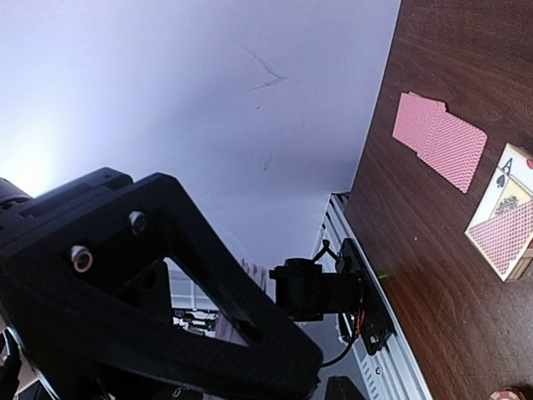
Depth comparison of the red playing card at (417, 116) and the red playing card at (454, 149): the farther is the red playing card at (417, 116).
